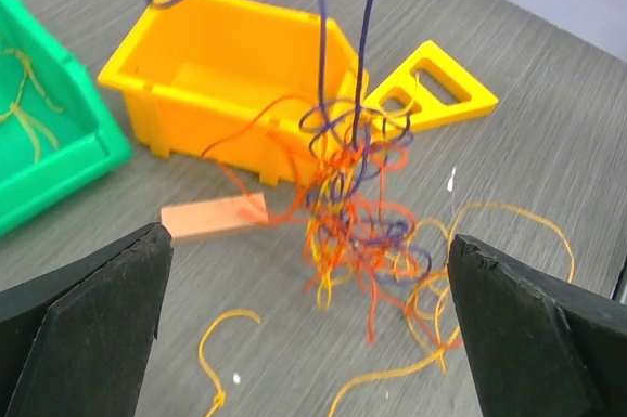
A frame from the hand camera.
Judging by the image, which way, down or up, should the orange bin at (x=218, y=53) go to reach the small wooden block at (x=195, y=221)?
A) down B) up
A
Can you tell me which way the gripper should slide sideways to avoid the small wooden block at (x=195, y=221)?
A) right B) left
A
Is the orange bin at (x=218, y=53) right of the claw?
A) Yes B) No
B
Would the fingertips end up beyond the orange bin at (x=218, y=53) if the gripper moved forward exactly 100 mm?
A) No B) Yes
A
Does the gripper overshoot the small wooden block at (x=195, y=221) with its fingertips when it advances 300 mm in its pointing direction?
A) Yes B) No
A
